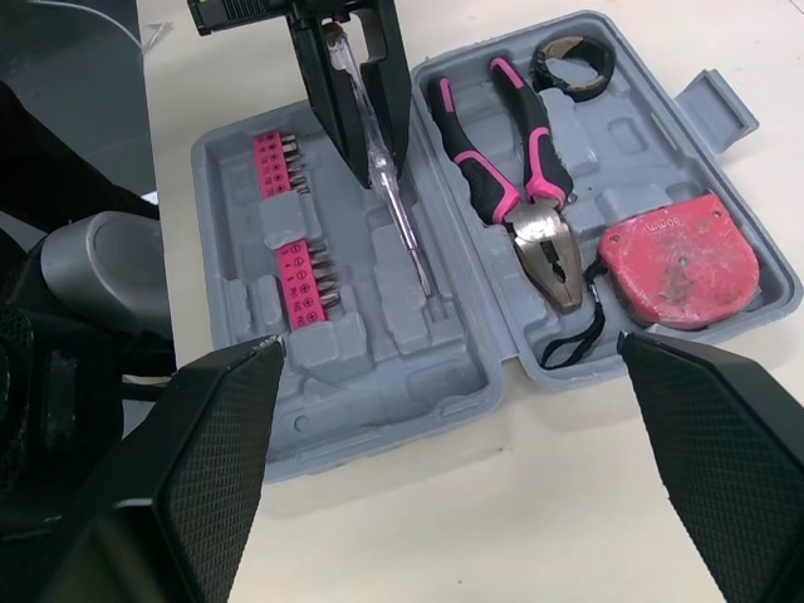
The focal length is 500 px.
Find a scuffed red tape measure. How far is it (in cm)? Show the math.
Location: (680, 256)
Opposite edges: (619, 292), (746, 241)
Size in the image = sqrt((746 - 619)**2 + (292 - 241)**2) = 137 px
Physical size ~ 5.7 cm
Depth = focal length * physical size / size in the image = 500 * 5.7 / 137 = 20.8 cm
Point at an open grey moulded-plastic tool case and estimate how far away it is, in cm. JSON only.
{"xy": [410, 363], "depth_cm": 21.9}
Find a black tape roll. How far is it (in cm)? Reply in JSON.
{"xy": [573, 62], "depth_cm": 28.2}
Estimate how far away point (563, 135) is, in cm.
25.3
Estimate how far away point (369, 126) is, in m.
0.219
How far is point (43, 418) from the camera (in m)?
0.267
